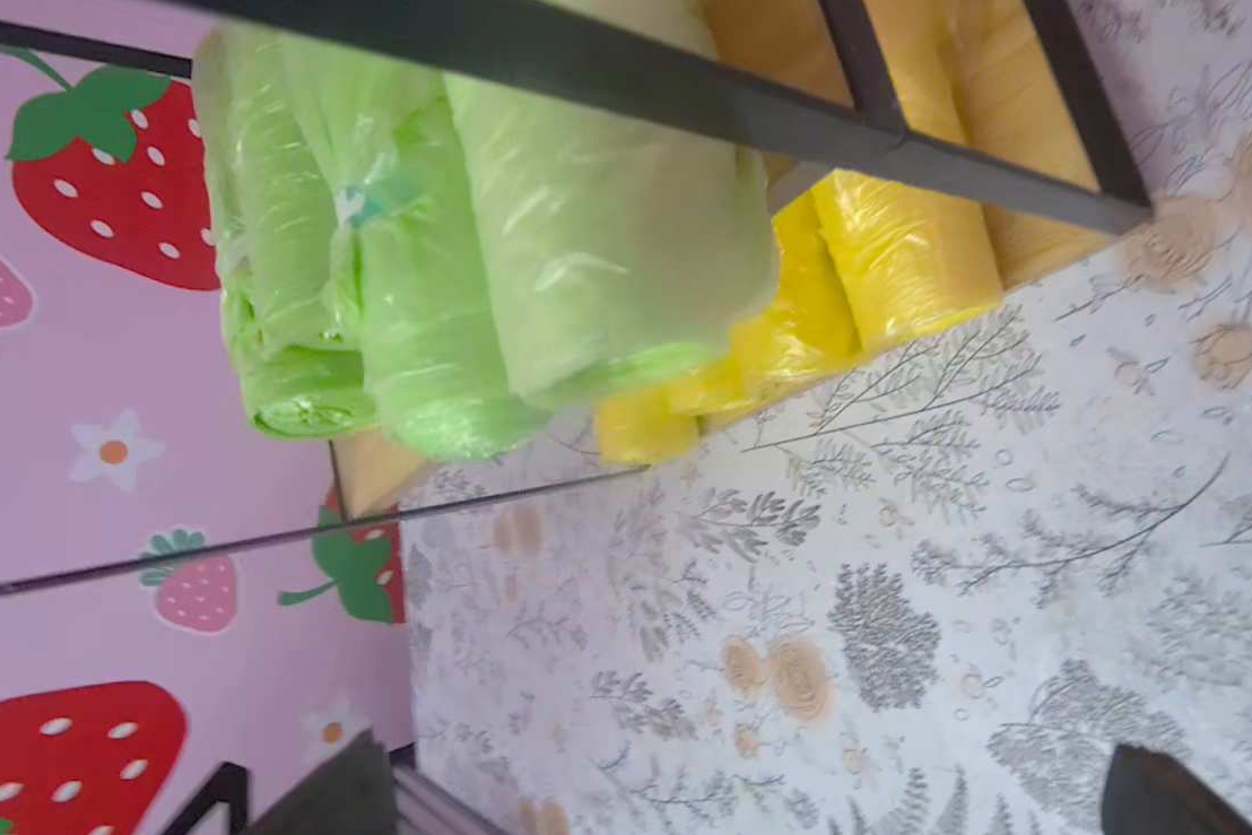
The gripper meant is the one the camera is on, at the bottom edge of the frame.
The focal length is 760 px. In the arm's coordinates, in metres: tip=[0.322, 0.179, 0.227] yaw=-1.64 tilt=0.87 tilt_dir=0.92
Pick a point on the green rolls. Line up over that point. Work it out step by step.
Green rolls: at (513, 122)
Spot straight below the gripper: (1210, 525)
Gap right in the picture: about -0.047 m
Gap up in the picture: about 0.088 m
Picture right, in the arm's axes = (cos(yaw), sin(yaw)) = (cos(-1.64), sin(-1.64)) = (-0.069, -0.998)
Picture up, in the arm's axes = (-sin(yaw), cos(yaw)) = (0.998, -0.069)
Move = gap right * picture right + gap up * picture up = -0.047 * (-0.069, -0.998) + 0.088 * (0.998, -0.069) = (0.091, 0.041) m
New position = tip + move = (0.322, 0.179) + (0.091, 0.041) = (0.413, 0.220) m
Length of the move = sqrt(0.091^2 + 0.041^2) = 0.100 m
Lined up before moving (within 0.02 m)? 0.100 >= 0.02, so no
